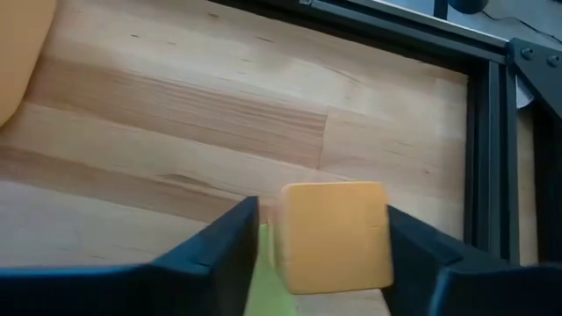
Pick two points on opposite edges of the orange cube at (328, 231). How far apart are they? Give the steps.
Actual size ≈ 3.0 cm
Edges: (325, 183), (333, 292)
Apparent size = √((333 − 325)² + (292 − 183)²) = 109 px
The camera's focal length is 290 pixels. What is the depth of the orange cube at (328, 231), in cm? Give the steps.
Depth = focal length × actual size / apparent size = 290 × 3.0 / 109 = 8.0 cm
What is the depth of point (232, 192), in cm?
16.8
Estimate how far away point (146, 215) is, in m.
0.157
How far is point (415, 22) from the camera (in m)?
0.202
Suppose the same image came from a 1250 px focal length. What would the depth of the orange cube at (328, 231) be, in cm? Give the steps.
Depth = focal length × actual size / apparent size = 1250 × 3.0 / 109 = 34.4 cm
